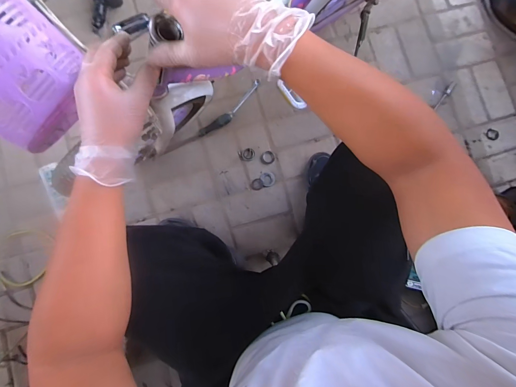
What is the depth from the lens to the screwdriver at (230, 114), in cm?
86.1
